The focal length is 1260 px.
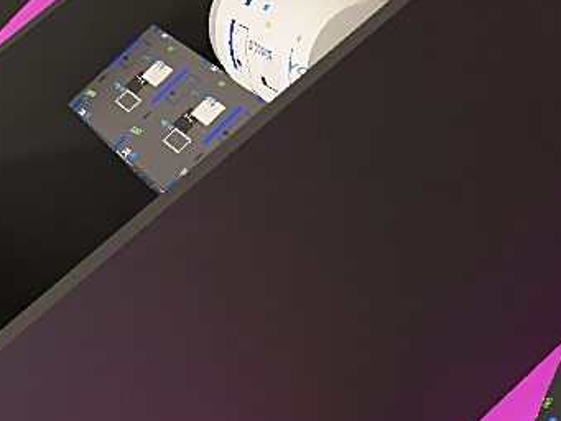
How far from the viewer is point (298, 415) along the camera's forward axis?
61.4cm

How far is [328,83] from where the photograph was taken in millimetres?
560

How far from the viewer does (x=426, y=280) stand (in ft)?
2.034

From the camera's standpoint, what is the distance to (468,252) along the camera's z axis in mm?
625

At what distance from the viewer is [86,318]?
1.798 feet

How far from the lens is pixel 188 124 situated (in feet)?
2.275

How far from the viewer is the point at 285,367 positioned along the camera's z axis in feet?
1.972
